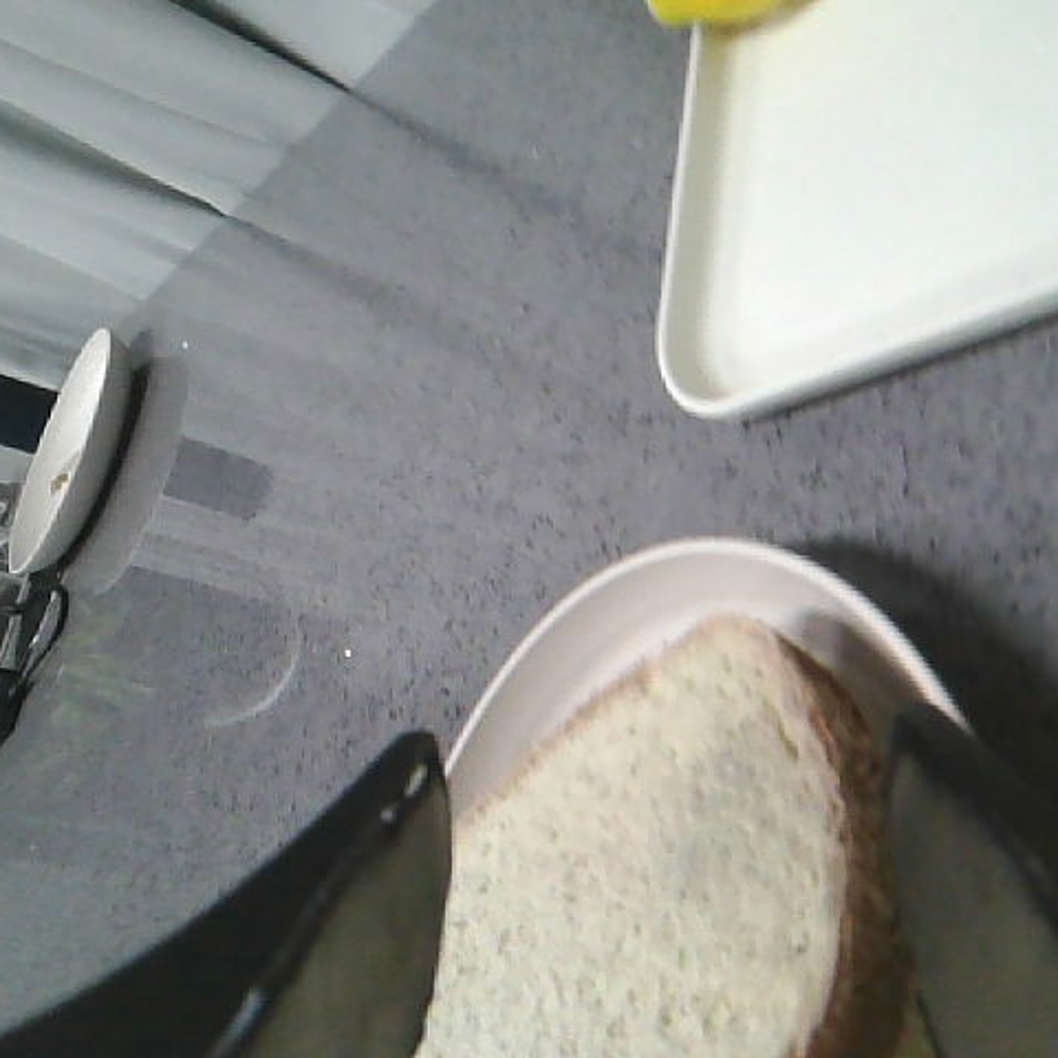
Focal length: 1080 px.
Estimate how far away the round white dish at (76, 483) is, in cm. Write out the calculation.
Physical size ~ 20.1 cm
Opposite edges: (27, 571), (118, 343)
Apparent size = sqrt((118 - 27)**2 + (571 - 343)**2) = 245 px
Depth = focal length * physical size / apparent size = 1080 * 20.1 / 245 = 88.6 cm
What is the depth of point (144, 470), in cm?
78.8
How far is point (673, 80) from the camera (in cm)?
36.4
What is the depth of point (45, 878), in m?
0.643
